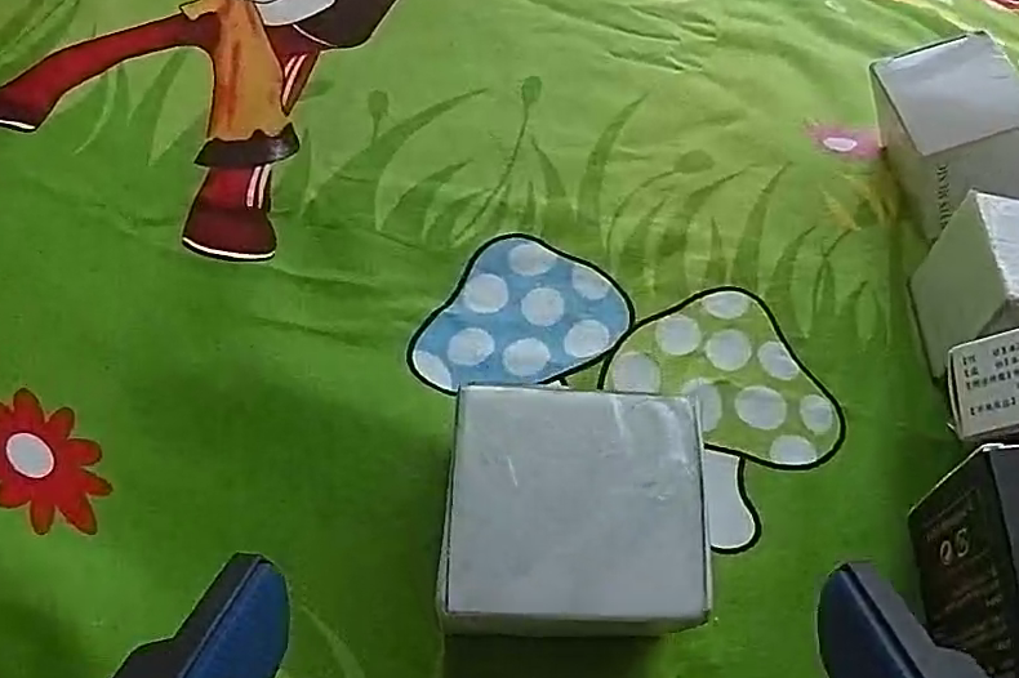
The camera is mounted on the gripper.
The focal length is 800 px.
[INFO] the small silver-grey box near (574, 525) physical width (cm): 4.3
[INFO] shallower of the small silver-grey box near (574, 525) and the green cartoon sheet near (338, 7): small silver-grey box
